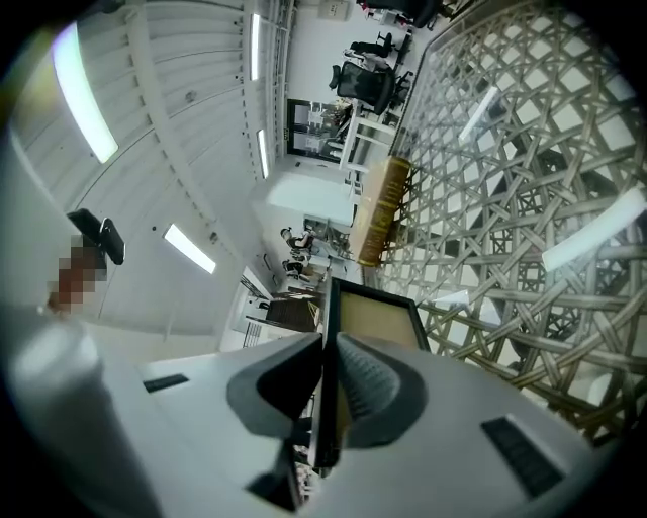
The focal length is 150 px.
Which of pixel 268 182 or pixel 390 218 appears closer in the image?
pixel 390 218

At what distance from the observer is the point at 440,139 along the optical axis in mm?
170

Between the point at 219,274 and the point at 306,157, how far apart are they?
4.642 meters

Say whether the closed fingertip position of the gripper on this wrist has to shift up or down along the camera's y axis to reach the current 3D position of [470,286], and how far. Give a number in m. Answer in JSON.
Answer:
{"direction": "up", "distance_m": 0.026}

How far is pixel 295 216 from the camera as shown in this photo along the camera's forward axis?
12.321 ft

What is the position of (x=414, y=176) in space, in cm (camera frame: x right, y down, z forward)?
(15.8, -15.0, 24.1)

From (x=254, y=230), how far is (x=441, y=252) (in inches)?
193.18

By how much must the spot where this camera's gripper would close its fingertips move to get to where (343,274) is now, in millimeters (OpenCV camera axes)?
(361, 377, 3747)

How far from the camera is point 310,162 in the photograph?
4681 mm

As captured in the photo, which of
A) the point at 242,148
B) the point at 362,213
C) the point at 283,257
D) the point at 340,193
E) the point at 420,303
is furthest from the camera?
the point at 283,257

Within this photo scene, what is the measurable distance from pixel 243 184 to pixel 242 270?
2.141 meters

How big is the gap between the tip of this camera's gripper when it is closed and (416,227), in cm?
21.0

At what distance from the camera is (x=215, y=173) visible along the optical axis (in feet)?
7.098

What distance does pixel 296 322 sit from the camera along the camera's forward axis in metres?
5.681

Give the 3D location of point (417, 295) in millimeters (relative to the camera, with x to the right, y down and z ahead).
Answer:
(118, 51, 186)

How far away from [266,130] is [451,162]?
4.624 metres

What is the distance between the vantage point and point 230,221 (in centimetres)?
306.9

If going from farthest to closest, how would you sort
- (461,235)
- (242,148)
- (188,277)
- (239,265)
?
(239,265)
(242,148)
(188,277)
(461,235)

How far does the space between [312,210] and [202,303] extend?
126.60 inches

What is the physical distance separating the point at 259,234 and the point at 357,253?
5006 millimetres

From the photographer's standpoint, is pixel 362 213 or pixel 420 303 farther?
pixel 362 213

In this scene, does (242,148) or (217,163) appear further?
(242,148)

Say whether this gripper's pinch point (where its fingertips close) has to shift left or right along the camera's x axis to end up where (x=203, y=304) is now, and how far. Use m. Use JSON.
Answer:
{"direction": "left", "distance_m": 2.614}

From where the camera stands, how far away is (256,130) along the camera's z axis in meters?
2.564

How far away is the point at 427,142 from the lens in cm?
20.5

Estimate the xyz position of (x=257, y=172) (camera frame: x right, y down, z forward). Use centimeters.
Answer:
(-190.8, -226.1, 352.4)

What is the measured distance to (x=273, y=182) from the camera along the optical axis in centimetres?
391.2
